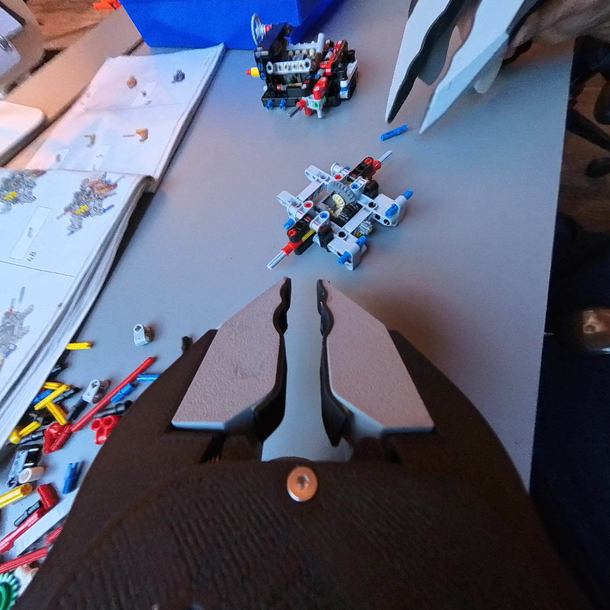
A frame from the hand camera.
1. Measure how far the bench located at <214, 214> and the point at <292, 189> are from each other. Give it in centimeters.
7.4 centimeters
2. Camera distance of the bench located at <214, 214>? Give it in centimeters.
23.2 centimeters
3. For my depth test, please say which of the point at <80, 9> and the point at <485, 108> is the farther object.
The point at <80, 9>
4. Camera distance of the point at <298, 366>? Give it in centimeters.
16.4 centimeters
5. Based on this photo, what's the distance between the point at <124, 276> and the point at <439, 91>? Give it in centimeters.
28.4 centimeters
